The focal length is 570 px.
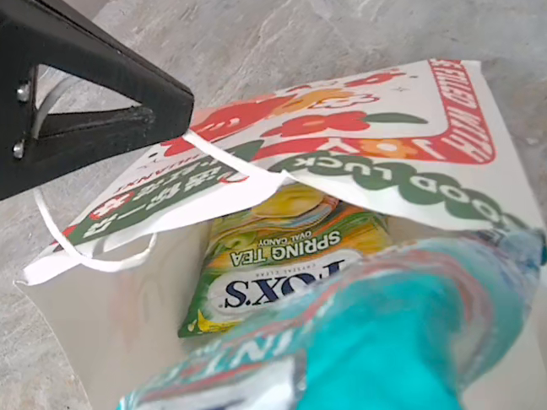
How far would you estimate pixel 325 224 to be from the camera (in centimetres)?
39.3

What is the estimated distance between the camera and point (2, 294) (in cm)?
51.8

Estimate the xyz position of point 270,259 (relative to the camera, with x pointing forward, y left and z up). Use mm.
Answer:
(384, 6, -33)

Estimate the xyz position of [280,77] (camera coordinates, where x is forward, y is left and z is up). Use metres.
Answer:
(0.577, -0.002, 0.118)

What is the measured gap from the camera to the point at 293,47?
59.4cm

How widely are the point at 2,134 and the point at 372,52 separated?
0.442 m

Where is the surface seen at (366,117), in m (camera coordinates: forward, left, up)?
(0.260, -0.037, 0.035)

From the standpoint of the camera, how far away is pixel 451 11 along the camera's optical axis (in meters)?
0.569

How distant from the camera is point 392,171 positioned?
0.220 m

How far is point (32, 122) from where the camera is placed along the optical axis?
0.193 m

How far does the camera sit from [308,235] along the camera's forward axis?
15.36 inches

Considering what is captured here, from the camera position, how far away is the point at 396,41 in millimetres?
566

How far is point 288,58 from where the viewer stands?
1.934ft
